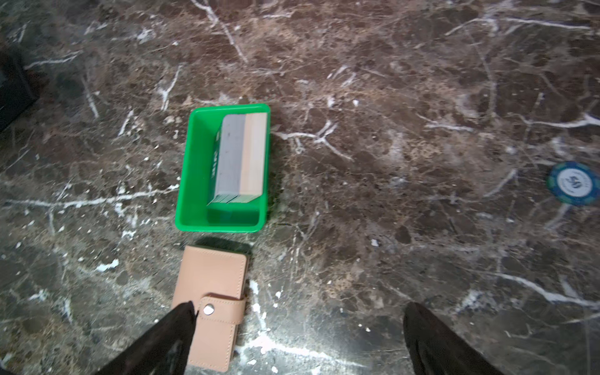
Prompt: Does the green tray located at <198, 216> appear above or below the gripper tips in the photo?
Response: Above

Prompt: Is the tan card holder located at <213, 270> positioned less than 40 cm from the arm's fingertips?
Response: Yes

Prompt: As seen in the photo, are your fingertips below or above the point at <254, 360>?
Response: Above

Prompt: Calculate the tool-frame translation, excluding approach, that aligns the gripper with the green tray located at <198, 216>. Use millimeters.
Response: 112 mm to the left, then 43 mm down

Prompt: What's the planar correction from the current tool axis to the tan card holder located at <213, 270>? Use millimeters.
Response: 88 mm to the left, then 82 mm down

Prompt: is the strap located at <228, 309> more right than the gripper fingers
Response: No

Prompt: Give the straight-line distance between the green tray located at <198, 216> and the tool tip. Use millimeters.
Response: About 189 mm

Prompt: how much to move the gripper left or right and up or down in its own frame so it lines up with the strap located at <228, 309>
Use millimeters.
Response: 69 mm to the left, then 106 mm down

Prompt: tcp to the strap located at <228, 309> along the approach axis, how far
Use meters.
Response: About 0.081 m

